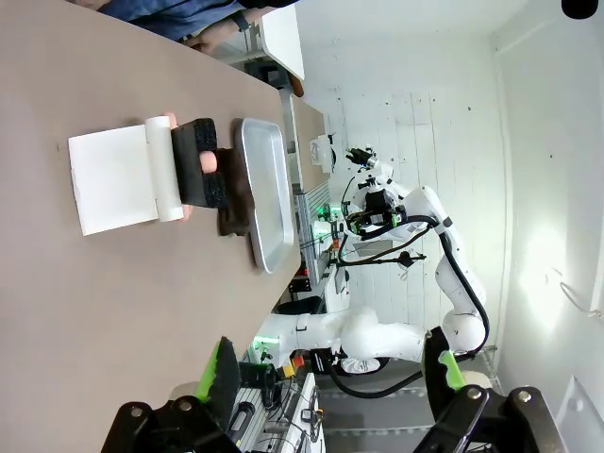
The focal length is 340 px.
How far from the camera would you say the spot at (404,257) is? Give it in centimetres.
250.1 centimetres or so.
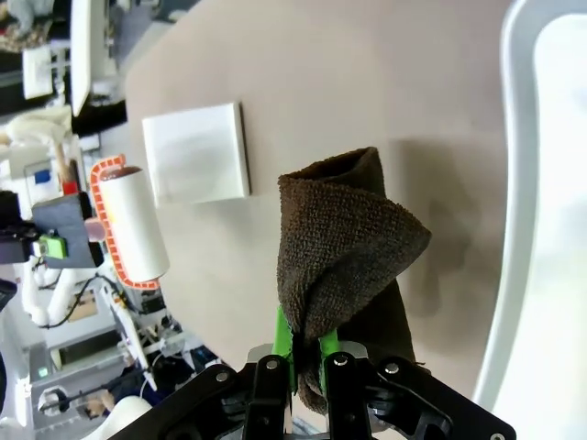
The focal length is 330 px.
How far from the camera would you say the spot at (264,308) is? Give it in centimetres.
43.1 centimetres or so.
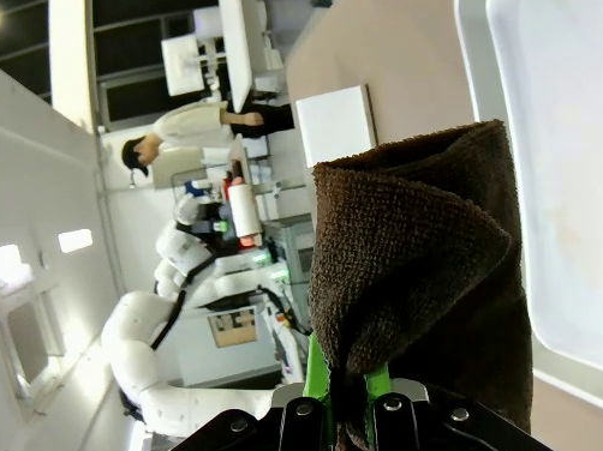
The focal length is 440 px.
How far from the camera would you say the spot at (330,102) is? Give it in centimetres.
64.6 centimetres or so.
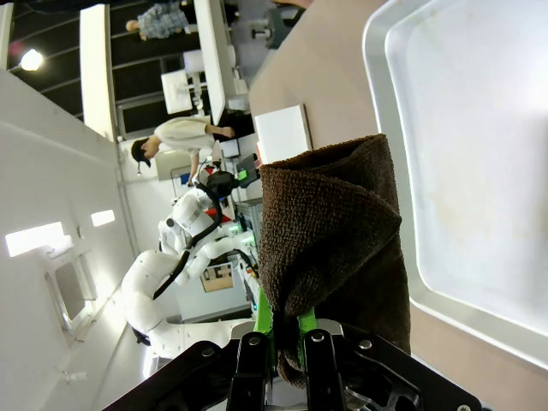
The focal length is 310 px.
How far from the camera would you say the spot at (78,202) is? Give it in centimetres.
319.1 centimetres or so.
